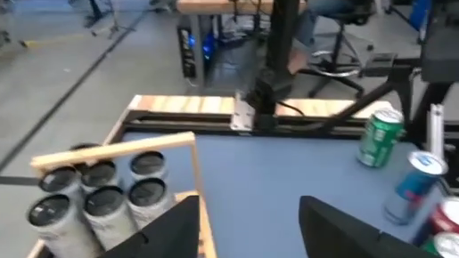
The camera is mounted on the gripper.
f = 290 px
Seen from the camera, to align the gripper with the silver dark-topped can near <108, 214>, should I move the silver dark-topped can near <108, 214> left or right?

Right

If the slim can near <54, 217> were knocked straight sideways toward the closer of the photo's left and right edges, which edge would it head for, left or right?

Left

